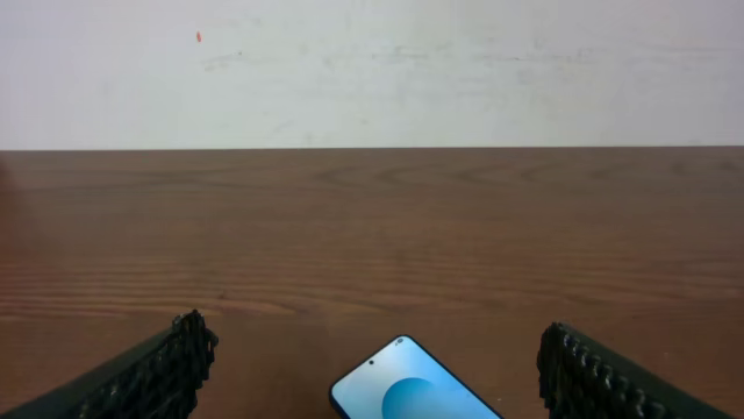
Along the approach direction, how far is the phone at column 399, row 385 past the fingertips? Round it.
~10 cm
